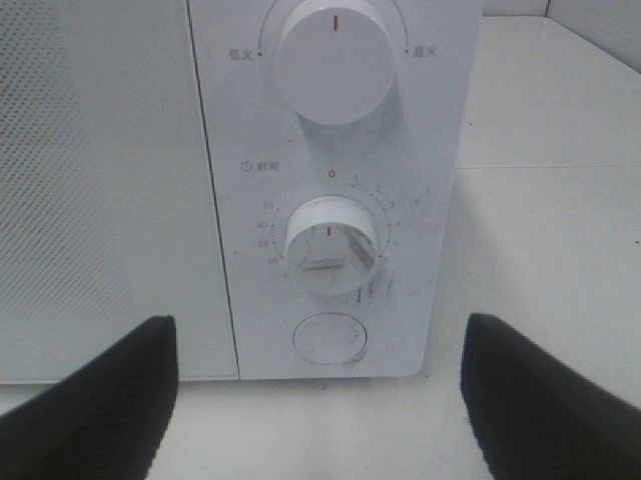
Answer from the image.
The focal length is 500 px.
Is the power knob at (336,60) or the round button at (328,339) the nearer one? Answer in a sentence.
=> Between the round button at (328,339) and the power knob at (336,60), the nearer to the camera turns out to be the power knob.
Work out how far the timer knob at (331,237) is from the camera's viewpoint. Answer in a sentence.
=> The timer knob at (331,237) appears at a camera distance of 188 mm.
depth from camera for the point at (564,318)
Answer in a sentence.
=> Seen from the camera, the point at (564,318) lies at a depth of 319 mm.
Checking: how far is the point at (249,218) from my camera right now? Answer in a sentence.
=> Looking through the camera, the point at (249,218) is about 203 mm away.
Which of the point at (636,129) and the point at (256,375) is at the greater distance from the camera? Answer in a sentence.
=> Checking the point at (636,129) against the point at (256,375), the farther from the camera turns out to be the point at (636,129).
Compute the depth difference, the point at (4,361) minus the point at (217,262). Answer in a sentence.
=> How much farther the point at (4,361) is than the point at (217,262) from the camera: 34 mm.
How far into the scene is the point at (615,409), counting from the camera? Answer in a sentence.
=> The distance between the lens and the point at (615,409) is 78 mm.
